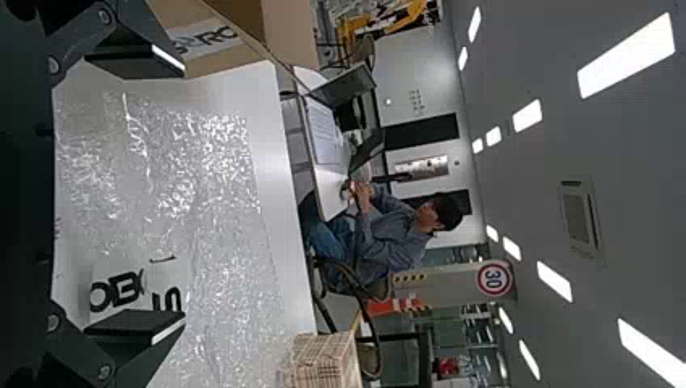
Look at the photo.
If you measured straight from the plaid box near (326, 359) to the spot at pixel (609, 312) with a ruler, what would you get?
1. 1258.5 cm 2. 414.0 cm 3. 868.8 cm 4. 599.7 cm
2
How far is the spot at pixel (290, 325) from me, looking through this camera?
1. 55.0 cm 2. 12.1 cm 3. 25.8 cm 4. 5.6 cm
1
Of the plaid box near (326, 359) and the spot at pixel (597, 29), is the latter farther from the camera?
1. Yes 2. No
1
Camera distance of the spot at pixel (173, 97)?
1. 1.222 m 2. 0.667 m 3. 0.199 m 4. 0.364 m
4
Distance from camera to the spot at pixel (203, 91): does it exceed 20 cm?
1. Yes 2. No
1
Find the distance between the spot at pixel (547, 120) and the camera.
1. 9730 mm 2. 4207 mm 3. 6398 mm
2
